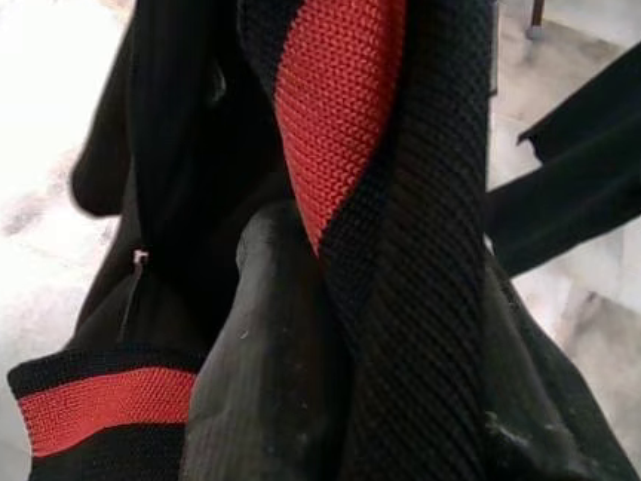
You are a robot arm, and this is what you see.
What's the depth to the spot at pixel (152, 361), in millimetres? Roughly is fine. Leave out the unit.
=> 106
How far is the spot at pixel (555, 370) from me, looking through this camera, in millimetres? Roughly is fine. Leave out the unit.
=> 66
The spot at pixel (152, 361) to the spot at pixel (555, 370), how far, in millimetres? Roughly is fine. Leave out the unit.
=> 68
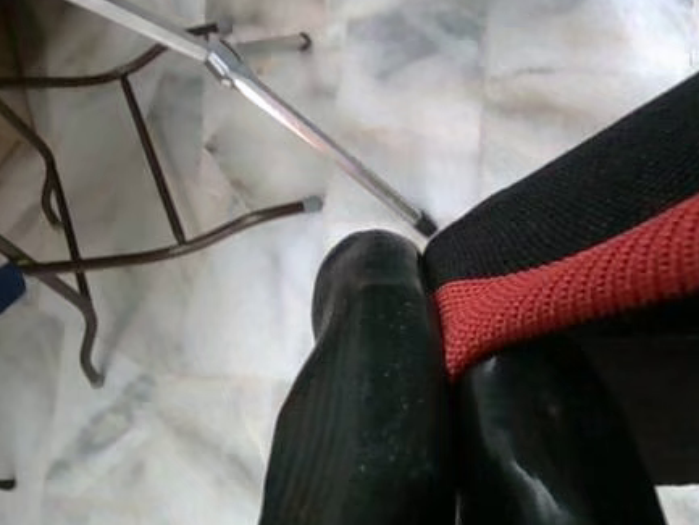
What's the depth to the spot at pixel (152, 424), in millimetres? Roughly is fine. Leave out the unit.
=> 1215
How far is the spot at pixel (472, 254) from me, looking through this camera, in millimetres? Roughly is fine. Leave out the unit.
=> 78
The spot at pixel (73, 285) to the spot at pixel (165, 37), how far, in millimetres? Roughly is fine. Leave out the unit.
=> 830
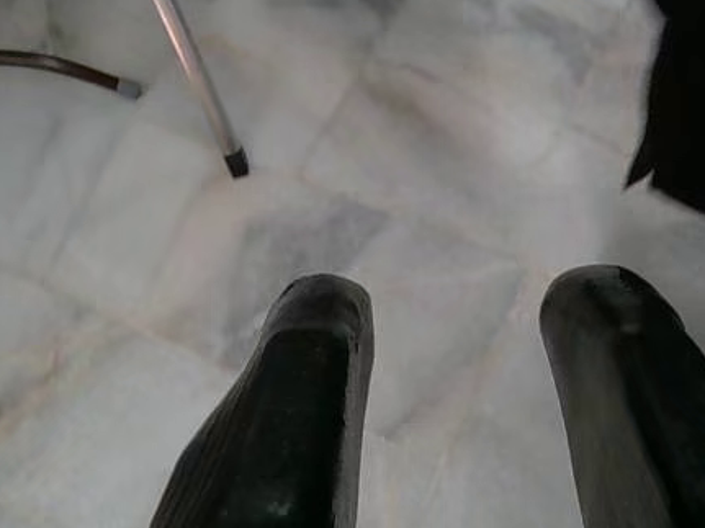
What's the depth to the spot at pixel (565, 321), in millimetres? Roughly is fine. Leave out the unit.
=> 89
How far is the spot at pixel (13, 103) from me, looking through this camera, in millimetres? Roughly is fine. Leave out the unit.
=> 985
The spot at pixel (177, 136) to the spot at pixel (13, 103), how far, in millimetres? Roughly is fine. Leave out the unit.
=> 267
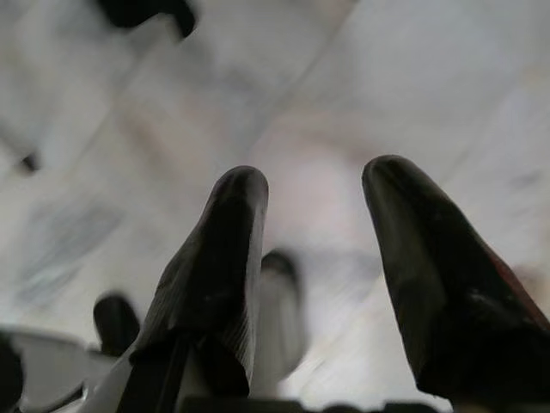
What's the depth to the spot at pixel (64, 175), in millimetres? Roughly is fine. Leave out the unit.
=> 648
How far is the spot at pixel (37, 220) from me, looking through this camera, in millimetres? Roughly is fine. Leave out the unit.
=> 648
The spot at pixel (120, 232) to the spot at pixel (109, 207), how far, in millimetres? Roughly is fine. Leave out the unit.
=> 51
